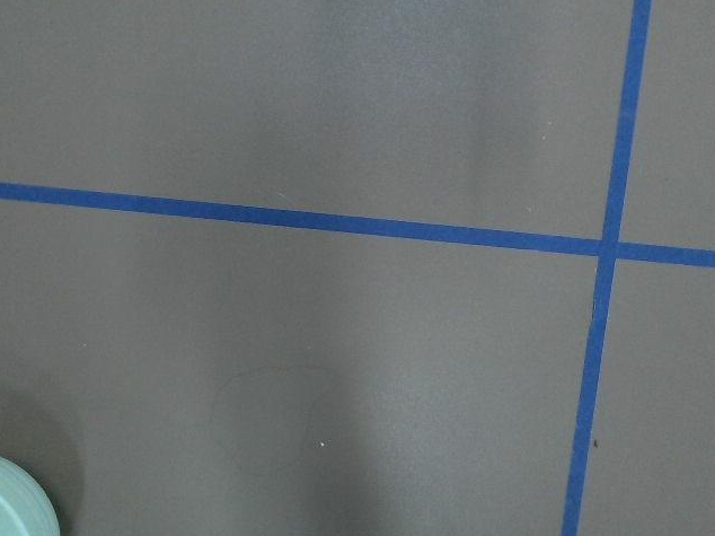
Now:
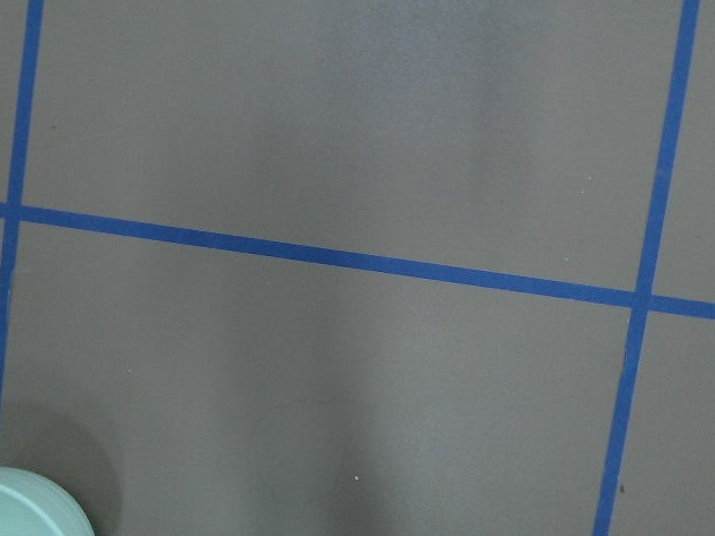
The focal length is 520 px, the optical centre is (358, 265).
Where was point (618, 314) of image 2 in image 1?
[585, 263]
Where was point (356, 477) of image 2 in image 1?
[321, 441]
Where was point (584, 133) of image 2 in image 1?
[543, 76]
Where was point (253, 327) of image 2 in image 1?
[208, 294]
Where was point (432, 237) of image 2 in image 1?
[390, 192]
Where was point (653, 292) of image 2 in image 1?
[620, 239]
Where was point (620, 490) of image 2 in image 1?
[594, 445]
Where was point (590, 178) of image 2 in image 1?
[551, 124]
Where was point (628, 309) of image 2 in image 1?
[595, 258]
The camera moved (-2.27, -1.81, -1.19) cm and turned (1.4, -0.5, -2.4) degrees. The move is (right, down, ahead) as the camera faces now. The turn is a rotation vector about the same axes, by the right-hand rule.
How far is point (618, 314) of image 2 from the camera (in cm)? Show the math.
Same point in image 1: (585, 263)
Lens distortion: small
With the camera's turn undone = (585, 263) rotated by (-1.4, 0.5, 2.4) degrees = (590, 285)
Shift in y = 285 - 314 = -29 px
Pixels from centre = 285 - 265 = 20 px
Depth = (focal length · move down - pixels from centre · move ahead) / shift = (520 · (-1.81) - 20 · (-1.19)) / (-29) = (-941.2 - (-23.8)) / (-29) = -917.4 / (-29) = 31.6 cm
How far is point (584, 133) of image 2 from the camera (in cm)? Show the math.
Same point in image 1: (543, 76)
Lens distortion: small
With the camera's turn undone = (543, 76) rotated by (-1.4, 0.5, 2.4) degrees = (554, 98)
Shift in y = 98 - 133 = -35 px
Pixels from centre = 98 - 265 = -167 px
Depth = (focal length · move down - pixels from centre · move ahead) / shift = (520 · (-1.81) - (-167) · (-1.19)) / (-35) = (-941.2 - 198.73) / (-35) = -1139.93 / (-35) = 32.6 cm
